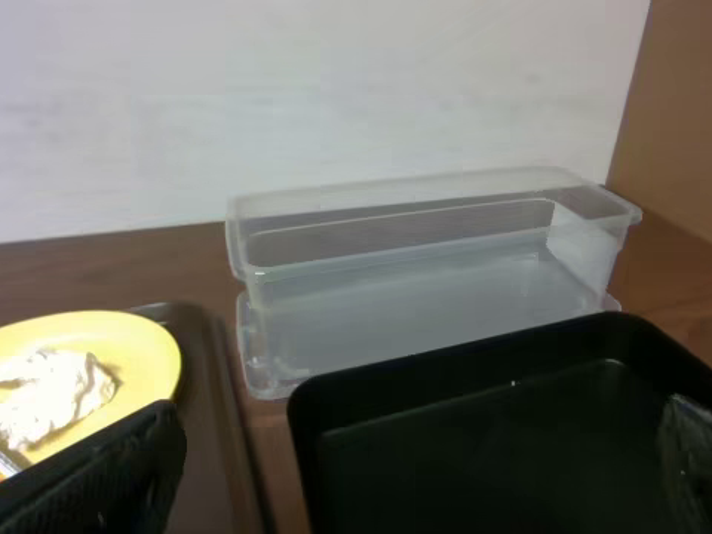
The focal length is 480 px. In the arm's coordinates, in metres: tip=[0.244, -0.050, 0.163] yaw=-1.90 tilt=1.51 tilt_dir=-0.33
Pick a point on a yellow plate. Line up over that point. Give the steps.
Yellow plate: at (134, 346)
Spot straight below the gripper: below the image
Error right in the image ≈ -0.214 m
Error up in the image ≈ 0.227 m
Image right, in the arm's axes = (cos(yaw), sin(yaw)) = (cos(-1.90), sin(-1.90)) = (-0.323, -0.946)
Image up, in the arm's axes = (-sin(yaw), cos(yaw)) = (0.946, -0.323)
Move = error right × image right + error up × image up = -0.214 × (-0.323, -0.946) + 0.227 × (0.946, -0.323) = (0.284, 0.129) m
Target = tip + move = (0.244, -0.050) + (0.284, 0.129) = (0.528, 0.079) m
Distance to move = √(0.284² + 0.129²) = 0.312 m
Already lined up (within 0.02 m)? 0.312 ≥ 0.02, so no
